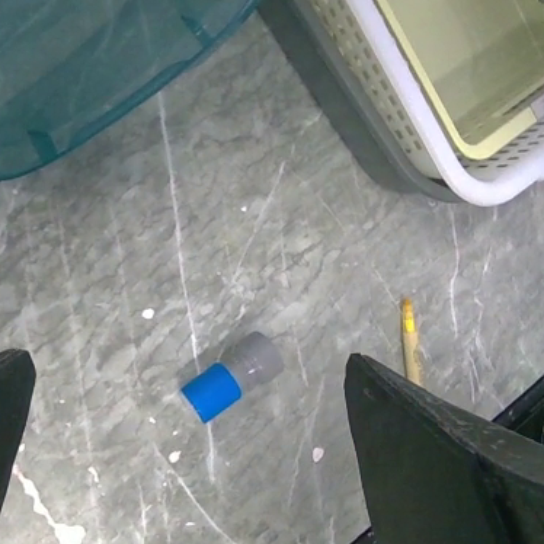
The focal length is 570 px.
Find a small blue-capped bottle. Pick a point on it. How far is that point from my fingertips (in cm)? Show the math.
Where the fingertips would meet: pixel (214, 369), depth ~ 14.9 cm
Small blue-capped bottle: pixel (248, 365), depth ~ 36.2 cm
Ahead = object depth - fingertip depth = 36.2 - 14.9 = 21.3 cm
Right of the fingertips ~ 2.3 cm
Down from the fingertips ~ 2.4 cm
Total distance = sqrt(ahead**2 + right**2 + down**2) = sqrt(21.3**2 + 2.3**2 + 2.4**2) = 21.6 cm
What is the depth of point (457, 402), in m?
0.451
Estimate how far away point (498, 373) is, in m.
0.466
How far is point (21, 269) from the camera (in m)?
0.342
